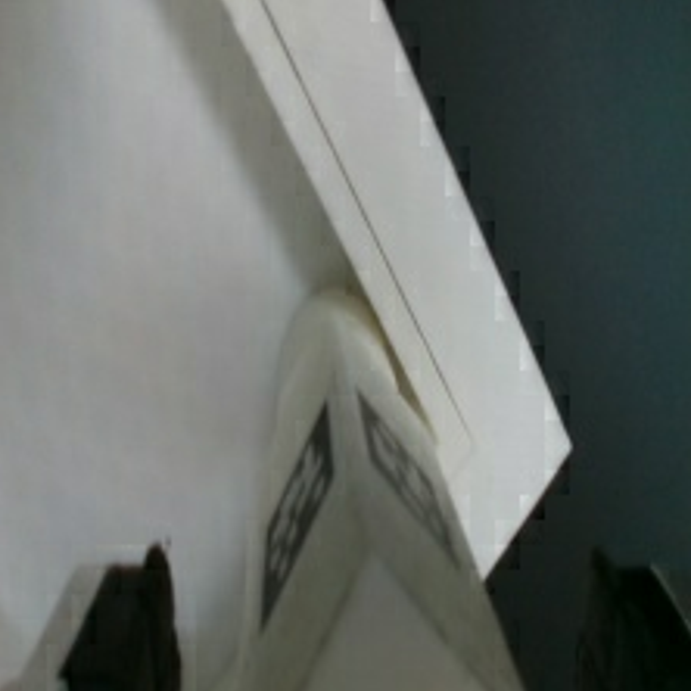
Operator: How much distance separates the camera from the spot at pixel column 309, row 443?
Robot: 9.6 centimeters
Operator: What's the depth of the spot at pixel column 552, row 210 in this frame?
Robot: 15.7 centimeters
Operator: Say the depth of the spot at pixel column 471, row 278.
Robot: 12.8 centimeters
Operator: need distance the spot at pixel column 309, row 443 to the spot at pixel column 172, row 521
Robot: 7.9 centimeters
